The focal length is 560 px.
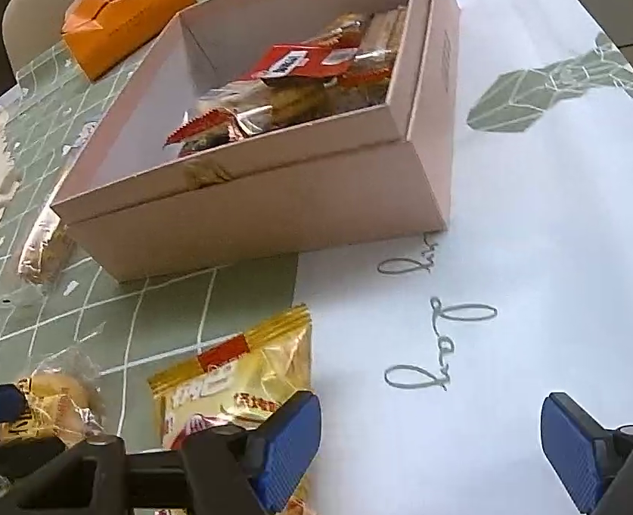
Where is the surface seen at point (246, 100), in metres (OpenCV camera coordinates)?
(-0.041, -0.087, 0.308)

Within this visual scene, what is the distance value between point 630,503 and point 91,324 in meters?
0.309

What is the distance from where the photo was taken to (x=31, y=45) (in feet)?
4.527

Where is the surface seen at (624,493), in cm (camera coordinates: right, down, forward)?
(4.2, 3.3, 6.5)

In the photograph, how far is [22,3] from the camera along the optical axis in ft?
4.337

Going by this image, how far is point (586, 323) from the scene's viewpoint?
0.179m

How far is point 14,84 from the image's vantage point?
1747 millimetres

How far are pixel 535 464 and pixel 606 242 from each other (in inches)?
3.50

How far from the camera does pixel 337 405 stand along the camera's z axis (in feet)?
0.688

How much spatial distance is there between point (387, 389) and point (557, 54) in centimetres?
19.7

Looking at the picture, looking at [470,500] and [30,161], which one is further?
[30,161]

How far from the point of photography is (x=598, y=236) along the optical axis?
196mm

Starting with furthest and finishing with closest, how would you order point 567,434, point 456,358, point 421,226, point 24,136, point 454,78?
point 24,136, point 454,78, point 421,226, point 456,358, point 567,434

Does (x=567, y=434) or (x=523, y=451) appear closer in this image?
(x=567, y=434)

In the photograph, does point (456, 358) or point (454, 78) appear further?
point (454, 78)

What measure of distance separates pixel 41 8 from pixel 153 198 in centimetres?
144.4

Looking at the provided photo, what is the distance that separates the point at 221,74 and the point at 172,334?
23.3 centimetres

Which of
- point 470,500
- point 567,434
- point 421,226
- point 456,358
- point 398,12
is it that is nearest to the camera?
point 567,434

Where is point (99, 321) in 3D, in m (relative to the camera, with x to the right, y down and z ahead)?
(-0.129, 0.036, 0.314)

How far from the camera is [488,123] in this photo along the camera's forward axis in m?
0.262

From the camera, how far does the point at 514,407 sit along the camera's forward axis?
0.176m

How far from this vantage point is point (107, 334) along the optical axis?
304mm

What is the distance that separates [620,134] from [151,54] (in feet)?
1.000
